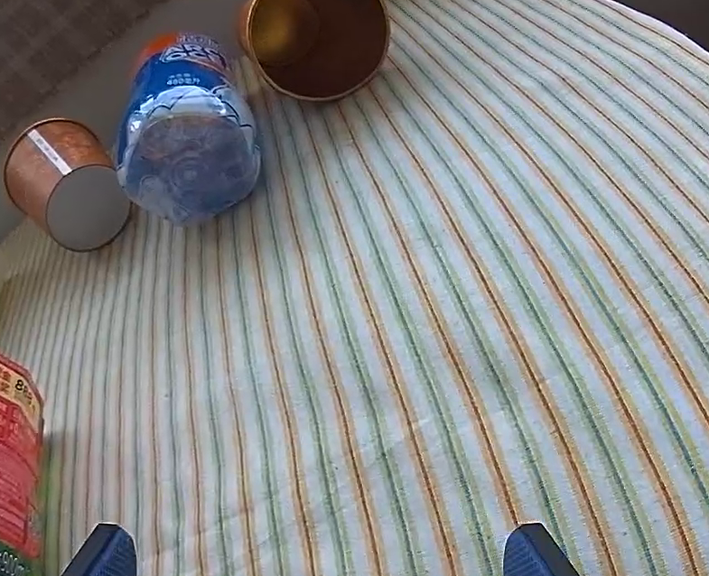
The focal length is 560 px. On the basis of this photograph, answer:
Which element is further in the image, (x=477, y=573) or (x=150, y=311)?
(x=150, y=311)

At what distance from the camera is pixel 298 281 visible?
20.5 centimetres

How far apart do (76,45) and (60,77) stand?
30 mm

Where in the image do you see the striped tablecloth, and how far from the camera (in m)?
[510, 340], 0.152 m

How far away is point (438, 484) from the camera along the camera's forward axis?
13.5cm

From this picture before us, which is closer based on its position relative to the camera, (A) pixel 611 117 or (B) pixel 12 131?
(A) pixel 611 117

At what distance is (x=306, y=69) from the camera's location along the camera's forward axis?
307mm

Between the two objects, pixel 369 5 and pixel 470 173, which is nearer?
pixel 470 173

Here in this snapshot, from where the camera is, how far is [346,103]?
27.3 centimetres

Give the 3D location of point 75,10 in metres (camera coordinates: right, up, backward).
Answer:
(-0.211, 0.229, -0.361)

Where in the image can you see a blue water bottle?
(184, 142)

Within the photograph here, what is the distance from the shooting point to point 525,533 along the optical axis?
0.335ft

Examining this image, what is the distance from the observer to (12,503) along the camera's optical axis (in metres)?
0.156

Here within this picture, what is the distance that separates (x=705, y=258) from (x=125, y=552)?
16.7cm

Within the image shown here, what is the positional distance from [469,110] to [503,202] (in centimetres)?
6.1

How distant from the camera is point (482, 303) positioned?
0.538ft

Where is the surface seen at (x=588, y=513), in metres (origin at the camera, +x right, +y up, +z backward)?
(0.056, -0.050, -0.114)

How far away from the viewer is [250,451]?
0.552 feet

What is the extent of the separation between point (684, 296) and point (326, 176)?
15.4 cm
